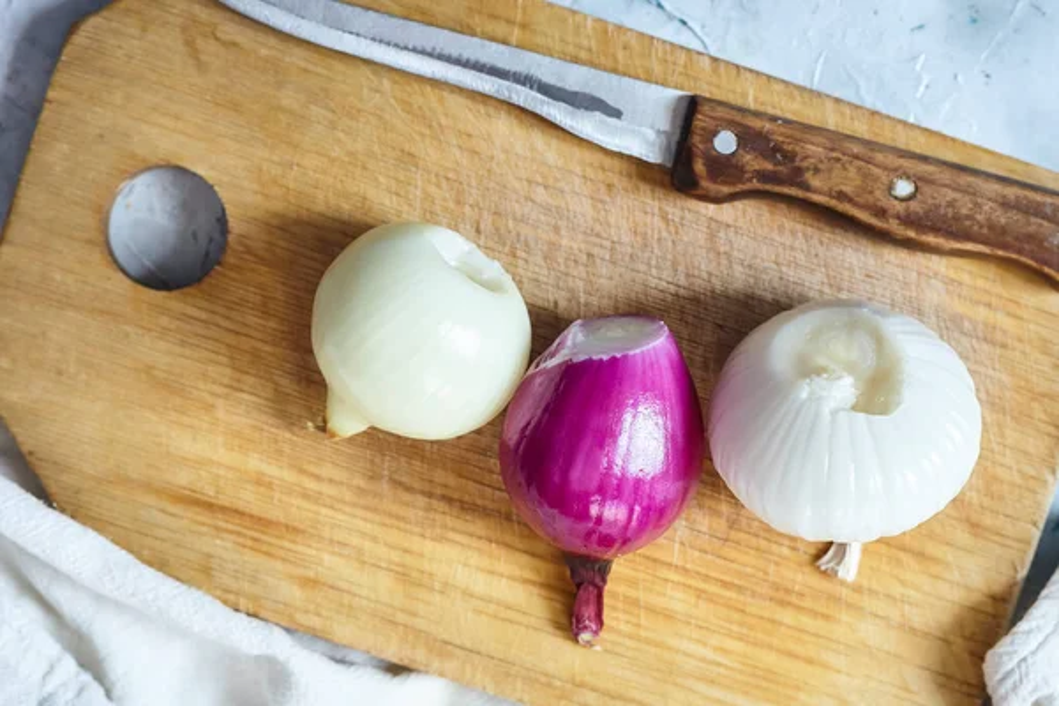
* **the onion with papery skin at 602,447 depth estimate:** 38.5 cm.
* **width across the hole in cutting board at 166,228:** 3.4 cm.
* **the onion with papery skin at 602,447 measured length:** 8.3 cm.
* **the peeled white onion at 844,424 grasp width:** 7.0 cm.
